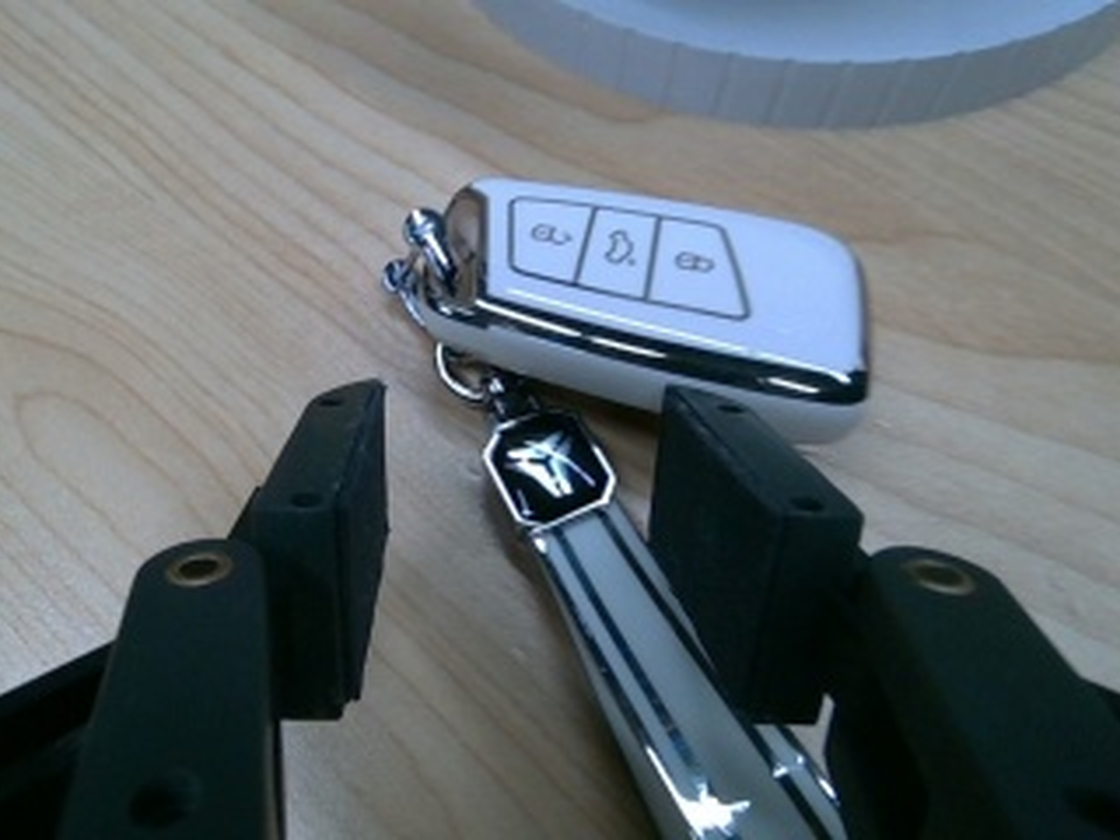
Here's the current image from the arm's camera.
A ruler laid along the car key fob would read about 0.067 m.
